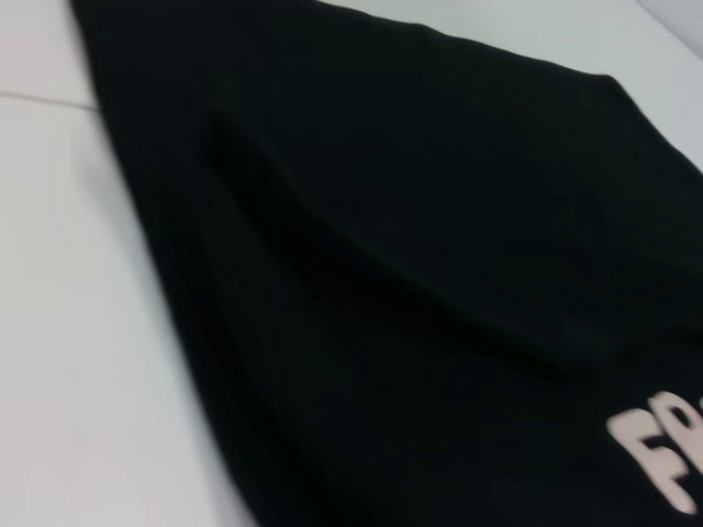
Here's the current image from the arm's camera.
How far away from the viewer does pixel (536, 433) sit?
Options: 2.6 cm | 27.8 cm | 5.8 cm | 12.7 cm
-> 27.8 cm
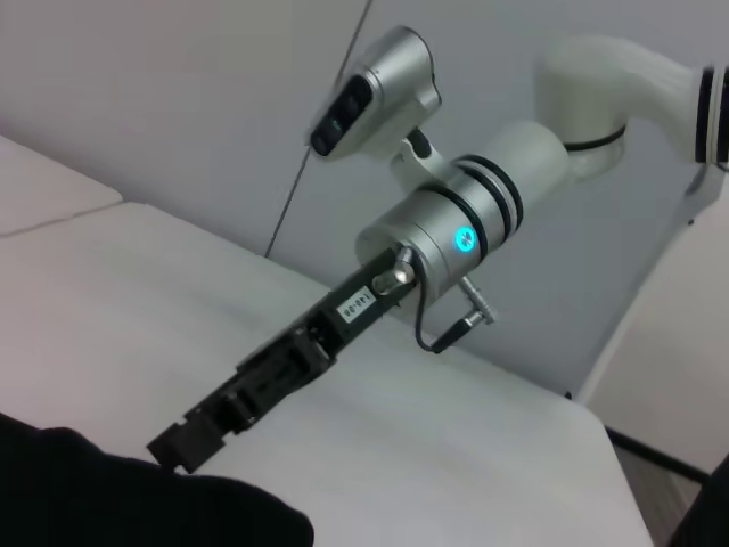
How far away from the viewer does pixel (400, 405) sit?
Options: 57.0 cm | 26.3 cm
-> 57.0 cm
